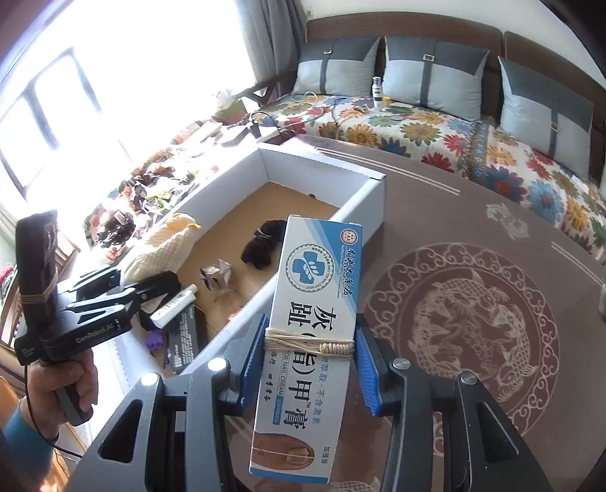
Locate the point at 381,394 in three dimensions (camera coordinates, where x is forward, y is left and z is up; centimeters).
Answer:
(6.9, -2.6, -4.7)

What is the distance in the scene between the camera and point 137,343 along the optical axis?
12.24 inches

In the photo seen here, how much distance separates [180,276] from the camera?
42.5 cm

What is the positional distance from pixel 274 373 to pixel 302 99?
152.3 centimetres

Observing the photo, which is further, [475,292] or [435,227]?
[435,227]

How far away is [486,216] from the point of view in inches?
14.19

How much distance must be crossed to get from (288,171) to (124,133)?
9.890 feet

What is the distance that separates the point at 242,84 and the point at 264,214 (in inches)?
65.53

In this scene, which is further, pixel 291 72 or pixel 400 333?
pixel 291 72

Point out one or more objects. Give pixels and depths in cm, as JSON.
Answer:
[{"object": "floral-covered sofa", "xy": [417, 125], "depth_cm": 75.3}, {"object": "white-and-blue nail cream carton", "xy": [311, 333], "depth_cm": 10.7}, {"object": "box", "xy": [322, 167], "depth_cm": 38.9}, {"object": "white tube", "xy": [174, 307], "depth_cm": 32.2}, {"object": "brown table", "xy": [474, 295], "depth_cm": 28.5}]

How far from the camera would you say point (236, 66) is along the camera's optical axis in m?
1.278

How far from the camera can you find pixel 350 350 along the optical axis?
10.5cm

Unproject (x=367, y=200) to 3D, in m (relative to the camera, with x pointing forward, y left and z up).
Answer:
(0.314, -0.085, 0.084)

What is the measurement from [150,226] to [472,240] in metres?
0.955

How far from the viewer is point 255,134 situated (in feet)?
2.745

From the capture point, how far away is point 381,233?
1.281ft

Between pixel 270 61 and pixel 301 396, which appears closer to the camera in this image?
pixel 301 396

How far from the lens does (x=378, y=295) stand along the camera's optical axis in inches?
12.87
